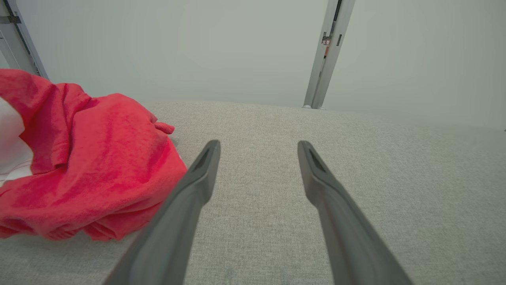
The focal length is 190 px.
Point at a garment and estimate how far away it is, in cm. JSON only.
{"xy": [93, 168], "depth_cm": 15.2}
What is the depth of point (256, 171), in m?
0.26
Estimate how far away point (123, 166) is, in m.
0.17
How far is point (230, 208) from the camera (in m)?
0.22
